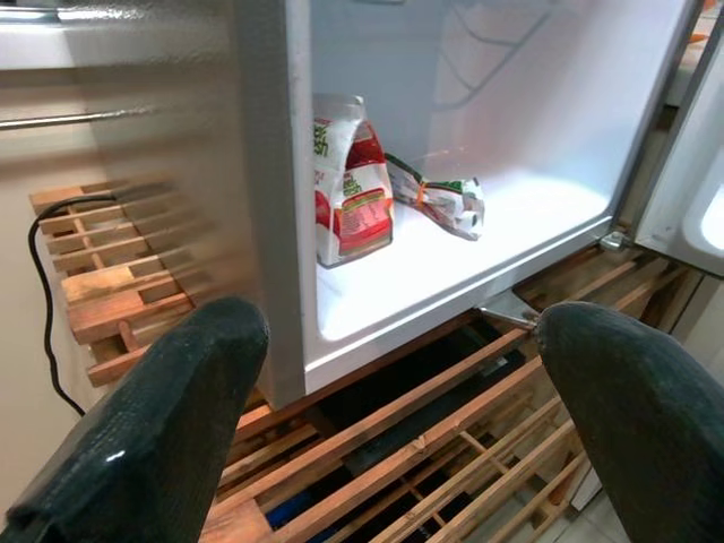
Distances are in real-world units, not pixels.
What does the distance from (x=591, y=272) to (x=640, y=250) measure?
0.052m

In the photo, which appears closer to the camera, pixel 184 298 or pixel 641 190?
pixel 184 298

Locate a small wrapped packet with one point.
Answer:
[437, 194]

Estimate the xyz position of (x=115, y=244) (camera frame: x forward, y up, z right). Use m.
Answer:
(0.442, 0.028, -0.242)

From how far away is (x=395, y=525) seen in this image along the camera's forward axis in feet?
1.354

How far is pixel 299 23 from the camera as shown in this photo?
17.9 centimetres

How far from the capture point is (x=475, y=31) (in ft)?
1.624

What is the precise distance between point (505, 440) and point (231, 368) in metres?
0.466

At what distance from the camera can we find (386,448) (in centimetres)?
29.8

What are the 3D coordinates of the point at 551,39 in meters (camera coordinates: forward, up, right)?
(0.455, 0.235, 0.186)

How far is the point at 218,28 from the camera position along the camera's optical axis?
0.173 m

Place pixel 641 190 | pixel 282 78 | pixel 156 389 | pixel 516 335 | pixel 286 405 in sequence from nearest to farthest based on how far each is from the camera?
1. pixel 156 389
2. pixel 282 78
3. pixel 286 405
4. pixel 516 335
5. pixel 641 190

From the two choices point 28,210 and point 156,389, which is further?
point 28,210

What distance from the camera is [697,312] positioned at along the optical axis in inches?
22.47

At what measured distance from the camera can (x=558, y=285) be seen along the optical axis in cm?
43.5

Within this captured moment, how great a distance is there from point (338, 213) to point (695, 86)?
31.1 cm

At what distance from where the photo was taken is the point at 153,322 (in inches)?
14.29

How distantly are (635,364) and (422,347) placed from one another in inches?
11.62
